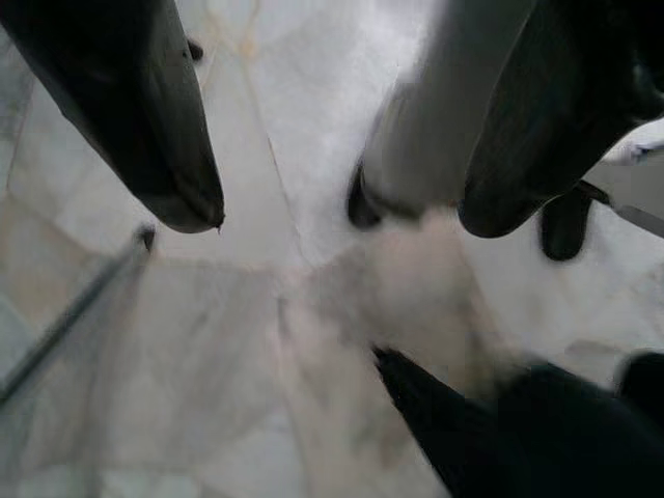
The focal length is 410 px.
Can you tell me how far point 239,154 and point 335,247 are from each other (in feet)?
0.61

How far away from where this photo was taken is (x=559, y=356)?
22.90 inches

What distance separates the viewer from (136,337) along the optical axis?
0.57 meters

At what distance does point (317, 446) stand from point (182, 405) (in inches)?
7.93

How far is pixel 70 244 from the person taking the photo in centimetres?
56.9

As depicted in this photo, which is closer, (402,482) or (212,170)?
(212,170)

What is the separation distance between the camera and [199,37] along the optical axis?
0.58 m

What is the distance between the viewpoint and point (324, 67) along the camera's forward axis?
1.900 feet

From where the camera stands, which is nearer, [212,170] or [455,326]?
[212,170]

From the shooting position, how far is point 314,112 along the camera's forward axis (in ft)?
1.90

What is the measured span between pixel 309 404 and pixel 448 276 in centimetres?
26.6

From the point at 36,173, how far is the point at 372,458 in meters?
0.62

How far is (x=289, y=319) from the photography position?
58.3 centimetres

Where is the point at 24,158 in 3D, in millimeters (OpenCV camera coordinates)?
(-430, -138, 575)

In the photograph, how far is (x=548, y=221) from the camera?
0.54m

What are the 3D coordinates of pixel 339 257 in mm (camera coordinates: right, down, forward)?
(10, 2, 582)

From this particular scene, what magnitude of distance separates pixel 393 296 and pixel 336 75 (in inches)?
12.57

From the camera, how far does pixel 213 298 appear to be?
1.906 ft

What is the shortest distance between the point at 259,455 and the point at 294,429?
2.47 inches

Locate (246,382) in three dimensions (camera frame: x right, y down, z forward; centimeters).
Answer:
(-12.1, 17.8, 58.6)
